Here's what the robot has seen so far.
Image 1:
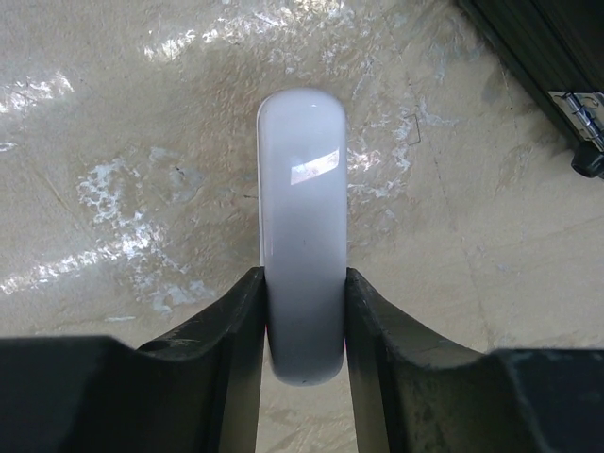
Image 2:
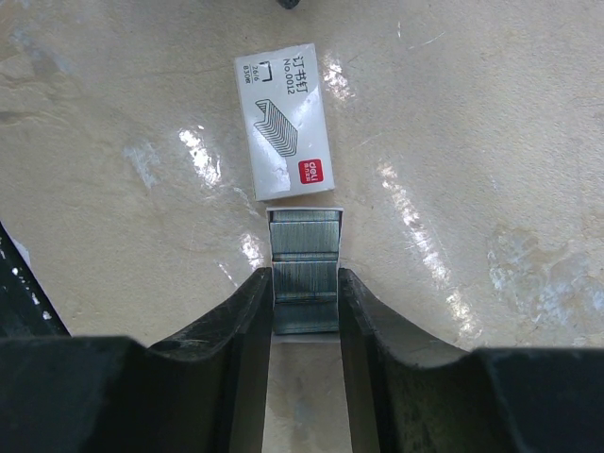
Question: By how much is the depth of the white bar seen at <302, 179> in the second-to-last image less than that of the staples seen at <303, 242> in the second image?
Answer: 2.4 cm

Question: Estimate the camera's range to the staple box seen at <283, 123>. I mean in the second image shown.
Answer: 13.6 cm

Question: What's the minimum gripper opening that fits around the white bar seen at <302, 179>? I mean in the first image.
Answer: 2.8 cm

